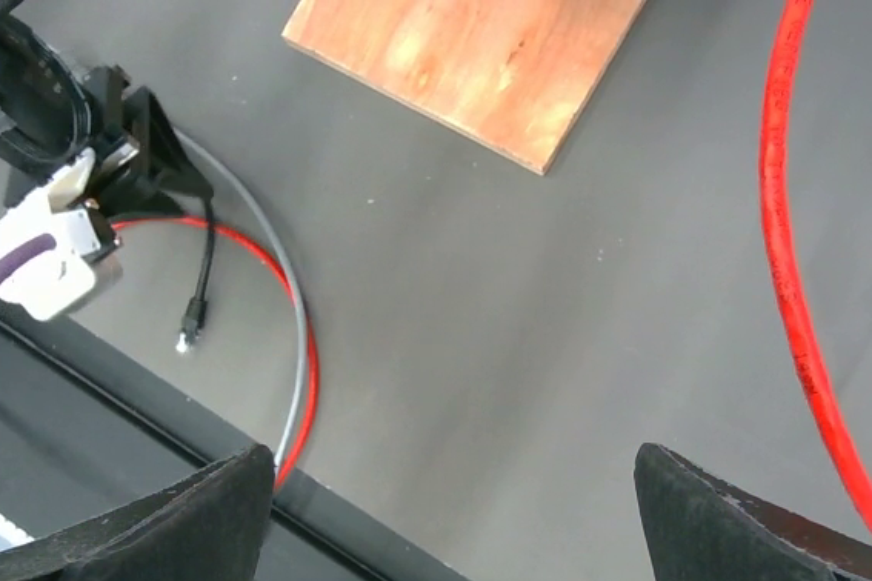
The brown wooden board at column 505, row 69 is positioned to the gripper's right.
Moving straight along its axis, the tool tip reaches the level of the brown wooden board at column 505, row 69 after 0.35 m.
